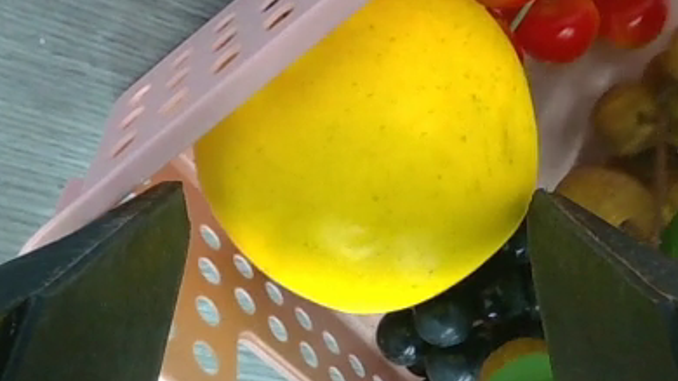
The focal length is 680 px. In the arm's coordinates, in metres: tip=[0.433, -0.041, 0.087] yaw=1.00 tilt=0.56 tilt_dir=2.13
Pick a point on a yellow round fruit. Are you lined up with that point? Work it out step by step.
Yellow round fruit: at (371, 178)
Spot straight below the gripper: (355, 198)
Offset right in the image ≈ -0.001 m
Offset up in the image ≈ 0.012 m
Image right, in the arm's axes = (cos(yaw), sin(yaw)) = (cos(1.00), sin(1.00)) = (0.540, 0.841)
Image up, in the arm's axes = (-sin(yaw), cos(yaw)) = (-0.841, 0.540)
Move = offset right × image right + offset up × image up = -0.001 × (0.540, 0.841) + 0.012 × (-0.841, 0.540) = (-0.011, 0.006) m
Goal = tip + move = (0.433, -0.041) + (-0.011, 0.006) = (0.422, -0.035) m
Distance to move = √((-0.011)² + 0.006²) = 0.013 m
Lined up (within 0.02 m)? 0.013 < 0.02, so yes
